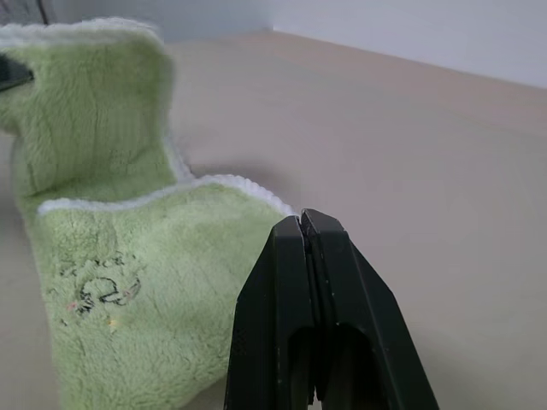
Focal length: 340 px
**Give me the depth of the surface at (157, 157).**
22.1 cm

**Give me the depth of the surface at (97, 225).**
16.8 cm

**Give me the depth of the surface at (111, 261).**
15.5 cm

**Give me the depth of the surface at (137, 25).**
17.2 cm

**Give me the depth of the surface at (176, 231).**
16.4 cm

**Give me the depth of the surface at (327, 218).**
8.7 cm

